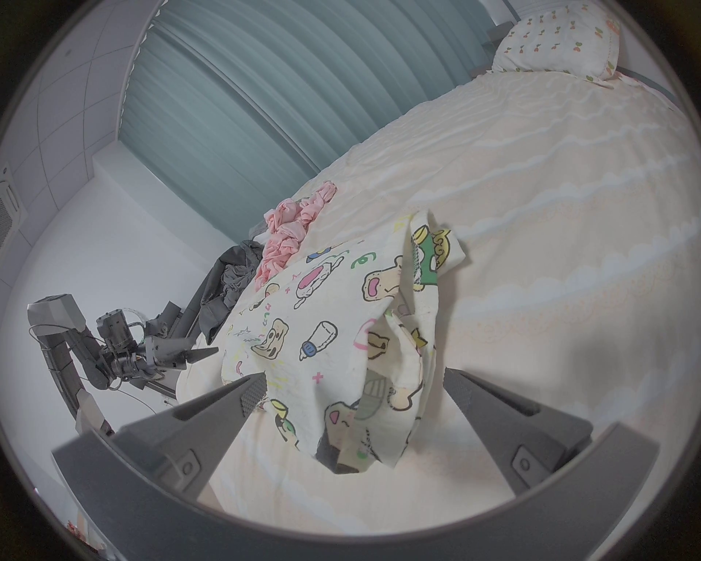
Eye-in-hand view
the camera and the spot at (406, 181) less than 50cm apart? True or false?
true
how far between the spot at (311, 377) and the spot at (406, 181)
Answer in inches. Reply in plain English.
The distance separating the spot at (311, 377) and the spot at (406, 181) is roughly 11.6in.
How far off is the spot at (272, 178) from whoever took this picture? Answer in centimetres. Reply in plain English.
The depth of the spot at (272, 178) is 147.7cm.
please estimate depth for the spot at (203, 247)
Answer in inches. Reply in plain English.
The distance from the camera to the spot at (203, 247) is 78.2in.
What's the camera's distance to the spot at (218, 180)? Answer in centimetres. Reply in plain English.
The spot at (218, 180) appears at a camera distance of 153.2cm.
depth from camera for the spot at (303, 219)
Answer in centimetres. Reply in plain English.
The depth of the spot at (303, 219) is 49.0cm.
